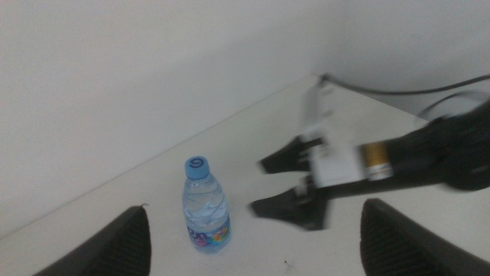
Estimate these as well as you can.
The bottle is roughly 6.2cm across.
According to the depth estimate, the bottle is 47.7cm from the camera.
